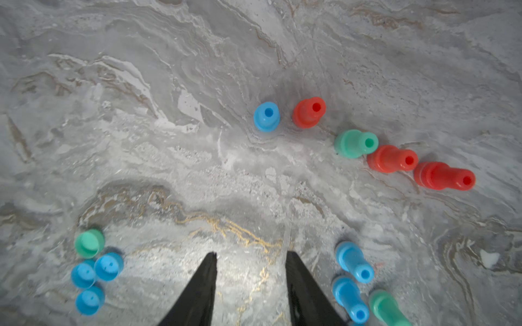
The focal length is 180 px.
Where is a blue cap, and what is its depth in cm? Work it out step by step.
Location: (89, 301)
Edge pixels: (82, 292), (99, 309)
Size in pixels = √((99 − 82)² + (309 − 292)²) = 24 px
True size ≈ 2.5 cm
Depth = focal length × true size / size in pixels = 180 × 2.5 / 24 = 18.8 cm
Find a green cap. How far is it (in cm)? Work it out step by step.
Location: (89, 242)
Edge pixels: (84, 232), (95, 255)
Size in pixels = √((95 − 84)² + (255 − 232)²) = 25 px
True size ≈ 2.6 cm
Depth = focal length × true size / size in pixels = 180 × 2.6 / 25 = 18.7 cm
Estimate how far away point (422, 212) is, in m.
0.20
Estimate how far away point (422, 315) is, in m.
0.20
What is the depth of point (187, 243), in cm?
19.8
